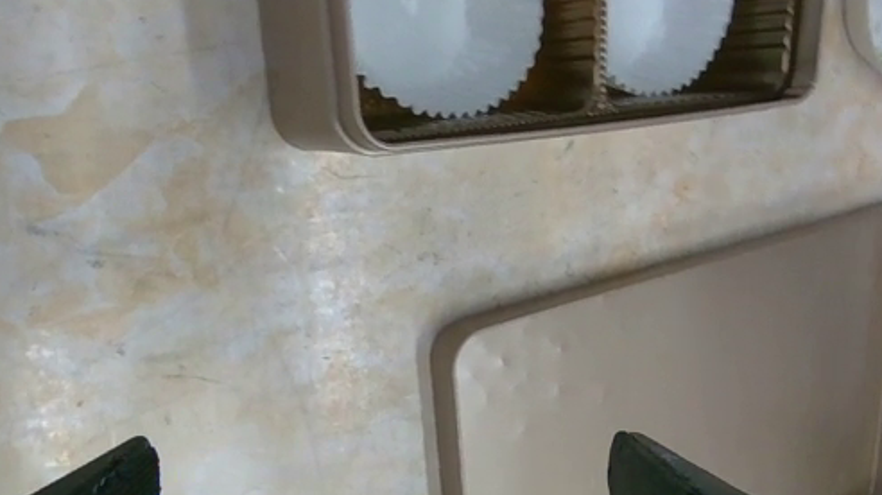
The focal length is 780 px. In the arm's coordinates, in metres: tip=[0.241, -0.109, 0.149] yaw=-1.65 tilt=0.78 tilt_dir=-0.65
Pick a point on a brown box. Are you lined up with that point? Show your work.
Brown box: at (330, 112)
Where the gripper would land if lowered straight down: (198, 328)
Error right in the image ≈ 0.029 m
Error up in the image ≈ 0.069 m
Image right, in the arm's axes = (cos(yaw), sin(yaw)) = (cos(-1.65), sin(-1.65)) = (-0.079, -0.997)
Image up, in the arm's axes = (-sin(yaw), cos(yaw)) = (0.997, -0.079)
Move = error right · image right + error up · image up = 0.029 · (-0.079, -0.997) + 0.069 · (0.997, -0.079) = (0.067, -0.034) m
Goal = tip + move = (0.241, -0.109) + (0.067, -0.034) = (0.308, -0.143) m
Distance to move = √(0.067² + (-0.034)²) = 0.075 m
Lined up (within 0.02 m)? 0.075 ≥ 0.02, so no
